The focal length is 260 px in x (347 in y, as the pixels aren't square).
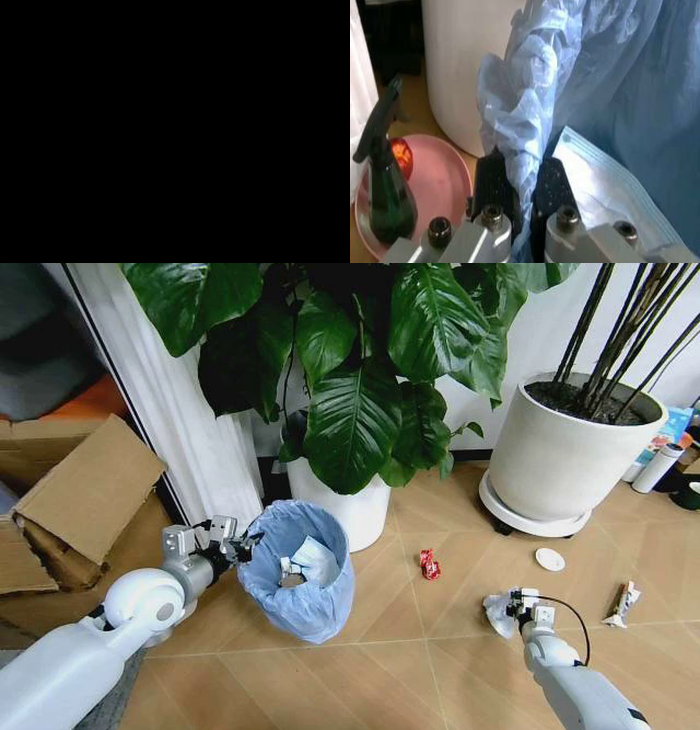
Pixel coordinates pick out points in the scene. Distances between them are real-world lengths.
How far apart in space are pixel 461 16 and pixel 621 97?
25.6 centimetres

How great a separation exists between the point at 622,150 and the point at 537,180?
17.1 cm

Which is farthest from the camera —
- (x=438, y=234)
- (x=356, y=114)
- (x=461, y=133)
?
(x=461, y=133)

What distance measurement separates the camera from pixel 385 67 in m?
0.592

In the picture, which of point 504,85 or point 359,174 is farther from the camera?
point 359,174

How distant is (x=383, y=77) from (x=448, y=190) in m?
0.270

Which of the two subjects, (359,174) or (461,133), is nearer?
(359,174)

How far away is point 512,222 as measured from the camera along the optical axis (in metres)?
0.101

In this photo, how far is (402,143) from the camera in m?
0.446

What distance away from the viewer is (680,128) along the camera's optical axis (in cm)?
22.9

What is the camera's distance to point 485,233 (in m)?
0.083

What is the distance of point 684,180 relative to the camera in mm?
241

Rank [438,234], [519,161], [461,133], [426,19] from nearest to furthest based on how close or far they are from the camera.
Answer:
[438,234], [519,161], [426,19], [461,133]

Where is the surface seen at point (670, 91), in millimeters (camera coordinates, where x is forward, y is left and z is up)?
(220, -113, 23)

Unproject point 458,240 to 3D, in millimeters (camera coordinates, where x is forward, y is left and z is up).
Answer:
(78, 21, -25)

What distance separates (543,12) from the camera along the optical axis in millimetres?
130

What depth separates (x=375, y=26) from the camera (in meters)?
0.606

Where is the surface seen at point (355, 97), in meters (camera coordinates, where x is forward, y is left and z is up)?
(0.379, 0.265, 0.041)

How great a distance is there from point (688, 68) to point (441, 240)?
0.201m

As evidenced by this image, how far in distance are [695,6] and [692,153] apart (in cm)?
9.0

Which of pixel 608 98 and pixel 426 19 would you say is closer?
pixel 608 98

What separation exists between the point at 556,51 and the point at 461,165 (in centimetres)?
42.0

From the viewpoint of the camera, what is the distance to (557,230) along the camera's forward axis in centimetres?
9.4
